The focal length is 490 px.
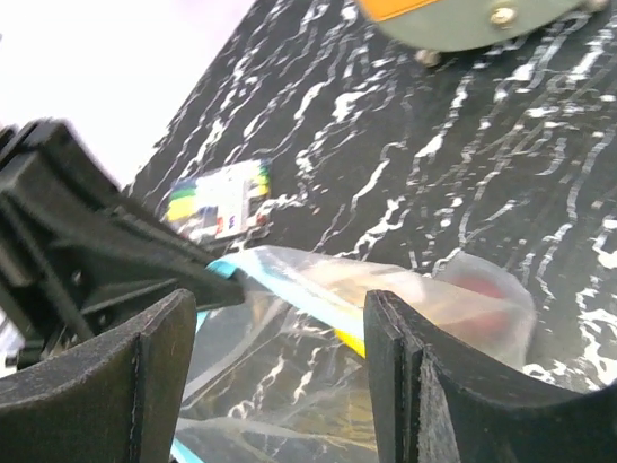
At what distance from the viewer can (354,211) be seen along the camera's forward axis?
49.9cm

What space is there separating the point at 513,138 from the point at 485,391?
0.43 m

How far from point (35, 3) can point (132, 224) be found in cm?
48.2

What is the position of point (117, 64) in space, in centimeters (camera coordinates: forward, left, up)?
(65.6, 25.6, 22.3)

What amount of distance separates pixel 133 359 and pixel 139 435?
0.050 ft

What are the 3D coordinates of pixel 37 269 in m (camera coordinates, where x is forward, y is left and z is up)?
(0.214, 0.120, -0.017)

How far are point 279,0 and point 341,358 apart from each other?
1.663 feet

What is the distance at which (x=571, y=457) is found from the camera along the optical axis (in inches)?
1.78

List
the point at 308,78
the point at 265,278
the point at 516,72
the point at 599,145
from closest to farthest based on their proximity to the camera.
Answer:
the point at 265,278, the point at 599,145, the point at 516,72, the point at 308,78

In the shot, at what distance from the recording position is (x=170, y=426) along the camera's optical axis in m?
0.12

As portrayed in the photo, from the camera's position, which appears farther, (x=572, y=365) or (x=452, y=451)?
(x=572, y=365)

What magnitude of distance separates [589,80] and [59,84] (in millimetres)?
597

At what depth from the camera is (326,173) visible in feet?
1.75

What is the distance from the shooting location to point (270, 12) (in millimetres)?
687

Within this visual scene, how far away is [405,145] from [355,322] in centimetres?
32.9

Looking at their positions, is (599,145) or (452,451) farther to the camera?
(599,145)

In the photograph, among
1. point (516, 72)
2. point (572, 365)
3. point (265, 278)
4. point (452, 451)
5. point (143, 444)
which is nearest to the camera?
point (452, 451)

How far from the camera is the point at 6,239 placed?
20.0 centimetres

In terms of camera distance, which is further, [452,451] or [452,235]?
[452,235]

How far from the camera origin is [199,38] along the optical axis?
2.348 ft

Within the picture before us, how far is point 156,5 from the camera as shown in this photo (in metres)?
0.66

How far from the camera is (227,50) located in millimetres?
703

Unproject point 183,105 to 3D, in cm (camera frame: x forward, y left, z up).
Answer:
(70.2, 17.9, 18.0)
